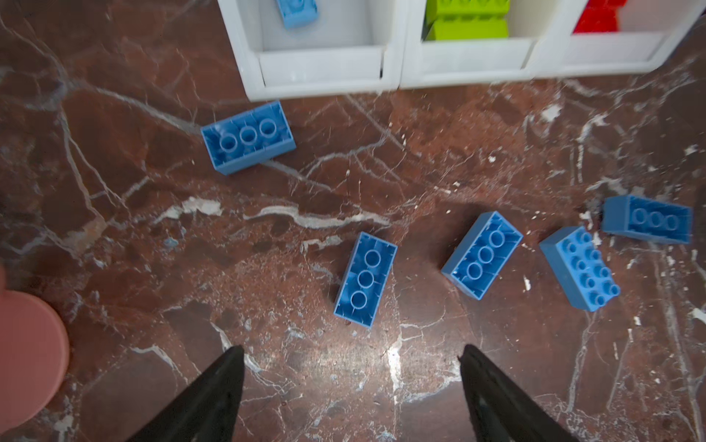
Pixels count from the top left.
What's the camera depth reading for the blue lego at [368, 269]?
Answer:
8.0 in.
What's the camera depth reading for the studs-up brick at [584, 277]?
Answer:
8.4 in.
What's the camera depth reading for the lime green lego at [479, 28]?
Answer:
8.0 in.
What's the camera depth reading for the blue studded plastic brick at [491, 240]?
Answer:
8.5 in.
